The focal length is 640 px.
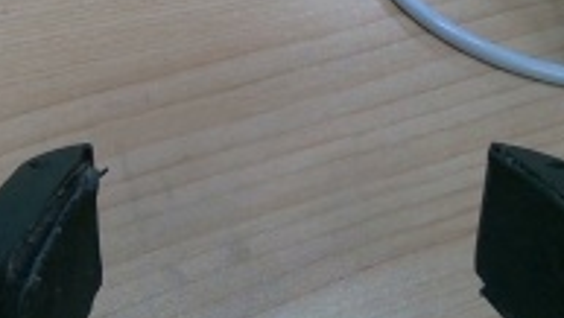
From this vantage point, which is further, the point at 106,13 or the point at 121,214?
the point at 106,13

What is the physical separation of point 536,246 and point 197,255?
84mm

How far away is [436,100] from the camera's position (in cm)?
18.6

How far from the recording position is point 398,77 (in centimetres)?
18.9

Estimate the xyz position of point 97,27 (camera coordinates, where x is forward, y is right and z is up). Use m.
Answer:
(0.191, -0.057, 0.041)

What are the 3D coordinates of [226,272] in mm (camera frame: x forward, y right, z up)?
(150, -13, -27)

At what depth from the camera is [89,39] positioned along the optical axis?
0.187 meters

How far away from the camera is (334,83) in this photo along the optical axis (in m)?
0.186

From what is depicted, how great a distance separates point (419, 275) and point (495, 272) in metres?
0.056

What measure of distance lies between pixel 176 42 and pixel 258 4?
1.20 inches

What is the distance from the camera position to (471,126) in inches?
7.15

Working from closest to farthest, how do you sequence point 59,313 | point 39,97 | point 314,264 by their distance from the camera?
point 59,313
point 314,264
point 39,97

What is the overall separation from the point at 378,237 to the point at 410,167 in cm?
2.4

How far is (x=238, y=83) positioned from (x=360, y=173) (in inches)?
1.74

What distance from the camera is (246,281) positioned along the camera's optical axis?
0.150 m

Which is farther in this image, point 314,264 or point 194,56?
point 194,56

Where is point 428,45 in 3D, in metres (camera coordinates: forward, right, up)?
(0.198, 0.044, 0.035)

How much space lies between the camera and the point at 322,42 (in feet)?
0.639

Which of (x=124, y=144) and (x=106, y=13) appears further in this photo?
(x=106, y=13)

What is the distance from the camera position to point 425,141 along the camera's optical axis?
177mm

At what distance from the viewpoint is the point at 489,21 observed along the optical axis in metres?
0.205

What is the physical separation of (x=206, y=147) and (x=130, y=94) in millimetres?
28

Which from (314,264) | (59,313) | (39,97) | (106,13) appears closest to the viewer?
(59,313)
